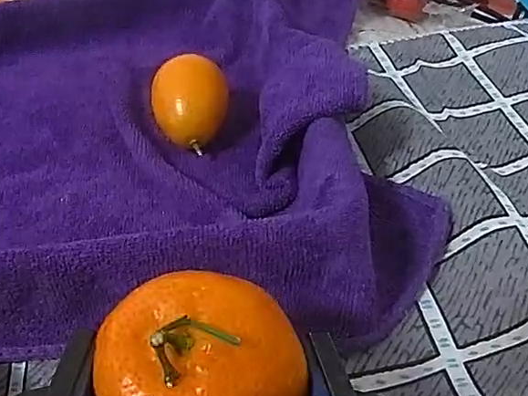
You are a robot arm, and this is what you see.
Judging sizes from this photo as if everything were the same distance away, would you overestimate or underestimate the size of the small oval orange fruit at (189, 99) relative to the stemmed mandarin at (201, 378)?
underestimate
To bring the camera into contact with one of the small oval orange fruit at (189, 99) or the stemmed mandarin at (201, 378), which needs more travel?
the small oval orange fruit
